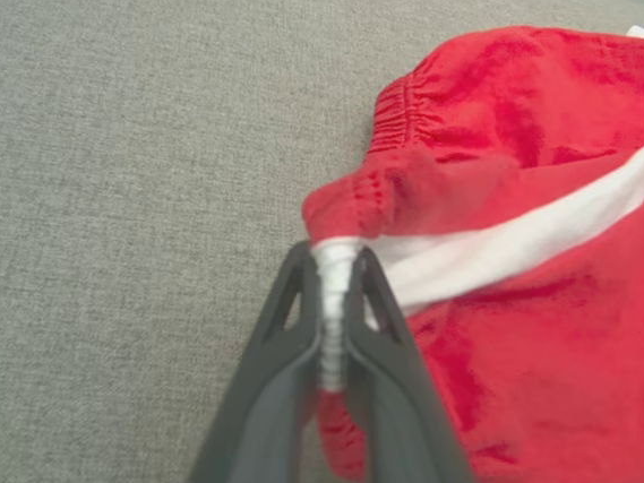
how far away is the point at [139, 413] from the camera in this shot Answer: Somewhere near 15.0 centimeters.
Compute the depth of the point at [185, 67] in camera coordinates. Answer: Somewhere near 22.9 centimeters.
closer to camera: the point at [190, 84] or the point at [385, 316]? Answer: Closer: the point at [385, 316]
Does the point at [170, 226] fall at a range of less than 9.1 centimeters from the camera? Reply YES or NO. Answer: NO
